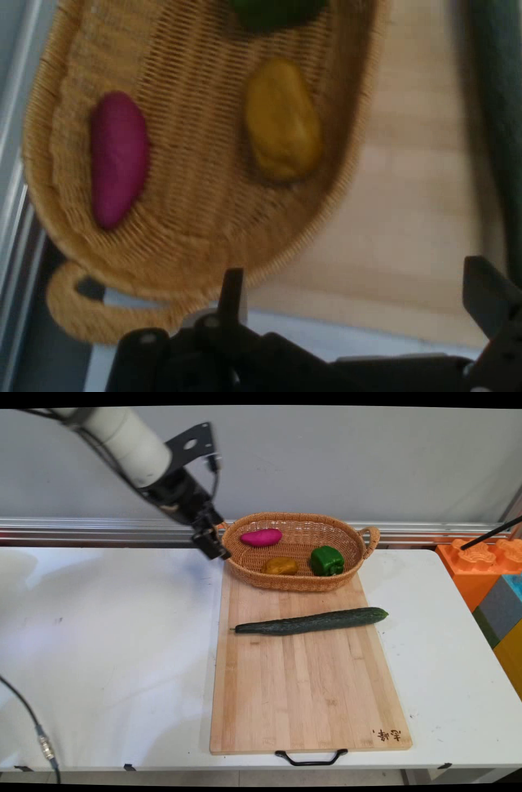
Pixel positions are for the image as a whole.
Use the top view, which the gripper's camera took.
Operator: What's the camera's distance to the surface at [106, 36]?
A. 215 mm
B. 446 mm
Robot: B.
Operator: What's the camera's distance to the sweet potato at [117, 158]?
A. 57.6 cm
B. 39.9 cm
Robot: B.
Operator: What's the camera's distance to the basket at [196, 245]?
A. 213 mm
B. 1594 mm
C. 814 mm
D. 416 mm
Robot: D.
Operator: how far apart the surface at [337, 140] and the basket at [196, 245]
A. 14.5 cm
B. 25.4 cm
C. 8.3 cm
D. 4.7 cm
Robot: A.
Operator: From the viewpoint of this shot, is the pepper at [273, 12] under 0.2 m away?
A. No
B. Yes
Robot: A.
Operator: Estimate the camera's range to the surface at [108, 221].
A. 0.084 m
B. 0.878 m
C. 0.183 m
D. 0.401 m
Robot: D.
